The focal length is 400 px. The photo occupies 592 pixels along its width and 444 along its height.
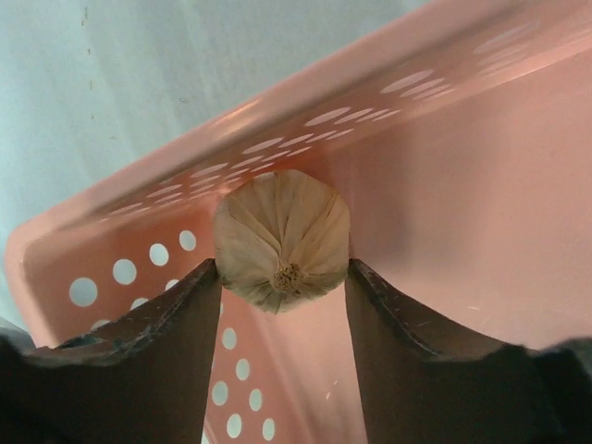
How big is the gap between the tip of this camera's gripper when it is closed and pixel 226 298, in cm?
3.4

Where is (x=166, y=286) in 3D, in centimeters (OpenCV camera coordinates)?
(-4.8, 2.3, 14.4)

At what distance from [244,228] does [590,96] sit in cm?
10.3

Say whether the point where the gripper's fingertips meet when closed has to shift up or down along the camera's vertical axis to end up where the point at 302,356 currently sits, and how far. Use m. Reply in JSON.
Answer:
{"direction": "down", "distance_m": 0.042}

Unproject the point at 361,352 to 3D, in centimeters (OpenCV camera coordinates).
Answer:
(2.0, 4.1, 12.5)

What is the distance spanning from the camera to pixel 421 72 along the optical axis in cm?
6.8

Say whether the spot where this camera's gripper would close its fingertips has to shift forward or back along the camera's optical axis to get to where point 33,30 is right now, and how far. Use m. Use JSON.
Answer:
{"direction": "forward", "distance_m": 0.047}

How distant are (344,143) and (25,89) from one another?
0.183m

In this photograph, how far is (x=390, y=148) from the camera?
0.135 metres

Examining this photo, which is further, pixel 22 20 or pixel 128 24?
pixel 22 20

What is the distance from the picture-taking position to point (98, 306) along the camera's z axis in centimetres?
12.3

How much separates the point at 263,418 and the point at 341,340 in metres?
0.050

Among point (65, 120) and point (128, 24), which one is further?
point (65, 120)

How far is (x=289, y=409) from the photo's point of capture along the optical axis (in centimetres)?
18.3

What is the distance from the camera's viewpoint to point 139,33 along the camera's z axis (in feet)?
0.555

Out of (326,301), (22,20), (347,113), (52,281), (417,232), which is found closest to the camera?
(347,113)

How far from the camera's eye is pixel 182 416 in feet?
0.309

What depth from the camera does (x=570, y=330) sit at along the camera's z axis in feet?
0.414

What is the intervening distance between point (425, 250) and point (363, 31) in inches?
3.00

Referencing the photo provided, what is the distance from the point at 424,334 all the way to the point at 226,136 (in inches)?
2.17

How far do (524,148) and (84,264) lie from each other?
0.138 m

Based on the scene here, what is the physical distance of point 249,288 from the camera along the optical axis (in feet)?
0.417

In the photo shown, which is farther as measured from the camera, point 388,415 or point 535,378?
point 388,415

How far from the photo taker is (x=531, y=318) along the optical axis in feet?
0.428

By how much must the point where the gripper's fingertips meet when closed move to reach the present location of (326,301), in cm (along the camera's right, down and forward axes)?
(1.7, 1.4, 1.3)

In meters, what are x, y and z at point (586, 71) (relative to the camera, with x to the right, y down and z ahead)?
(0.078, -0.040, 0.108)

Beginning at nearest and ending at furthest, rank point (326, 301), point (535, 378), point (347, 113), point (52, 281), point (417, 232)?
point (535, 378)
point (347, 113)
point (52, 281)
point (417, 232)
point (326, 301)
